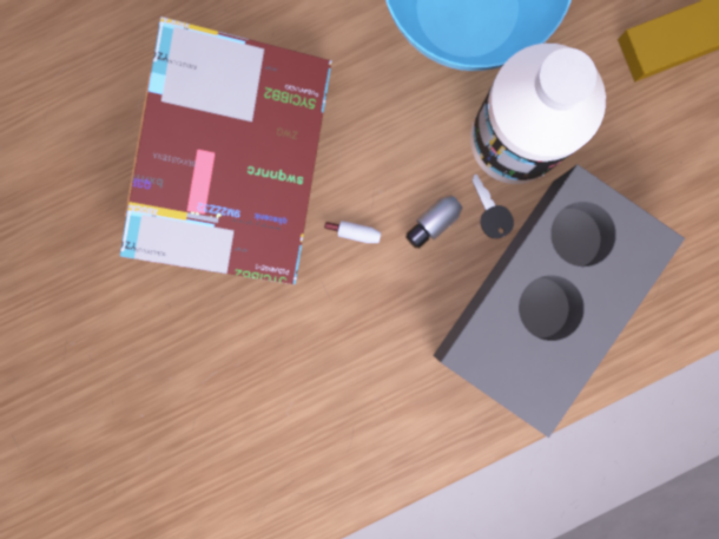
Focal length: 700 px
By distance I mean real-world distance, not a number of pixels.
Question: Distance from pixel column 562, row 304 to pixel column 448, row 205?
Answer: 4.1in

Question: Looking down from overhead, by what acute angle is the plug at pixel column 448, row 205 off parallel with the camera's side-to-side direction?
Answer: 42°

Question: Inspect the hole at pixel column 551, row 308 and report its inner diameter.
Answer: 1.6in

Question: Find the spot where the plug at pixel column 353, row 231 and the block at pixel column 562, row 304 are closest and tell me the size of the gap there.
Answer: 3.1in

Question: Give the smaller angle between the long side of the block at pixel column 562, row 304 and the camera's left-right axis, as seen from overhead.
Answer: 55°

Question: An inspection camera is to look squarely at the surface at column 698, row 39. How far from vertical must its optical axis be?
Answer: 0°

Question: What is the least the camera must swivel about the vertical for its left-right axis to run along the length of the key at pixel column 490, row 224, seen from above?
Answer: 65°

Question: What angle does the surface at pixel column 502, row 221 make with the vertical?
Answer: 89°

